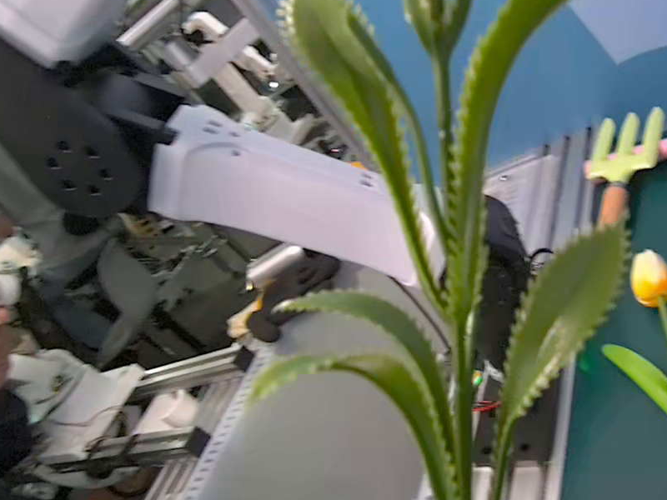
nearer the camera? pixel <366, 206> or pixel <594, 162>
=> pixel <366, 206>
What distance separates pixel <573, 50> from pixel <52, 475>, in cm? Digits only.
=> 96.0
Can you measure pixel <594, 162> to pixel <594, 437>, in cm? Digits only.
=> 31.3
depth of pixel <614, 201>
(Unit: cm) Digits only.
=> 51.1
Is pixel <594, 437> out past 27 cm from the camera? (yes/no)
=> yes
